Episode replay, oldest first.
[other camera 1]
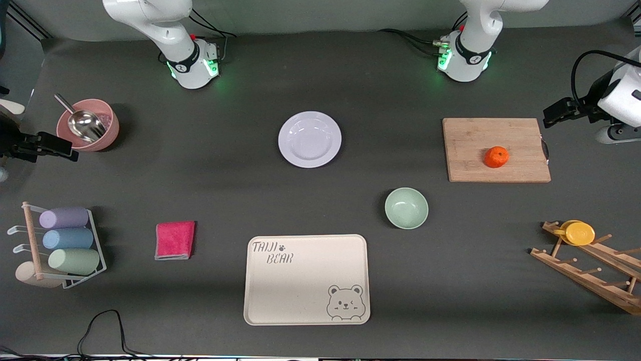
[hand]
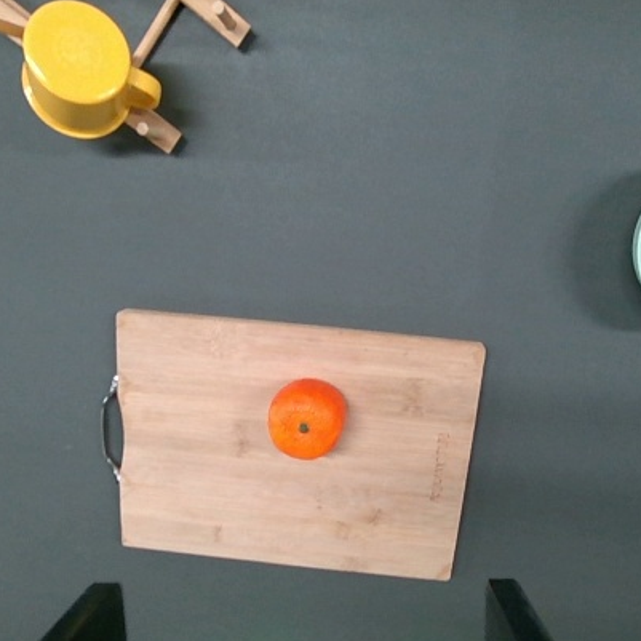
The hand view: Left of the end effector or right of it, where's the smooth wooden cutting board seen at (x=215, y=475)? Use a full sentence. The smooth wooden cutting board seen at (x=215, y=475) lies to the gripper's left.
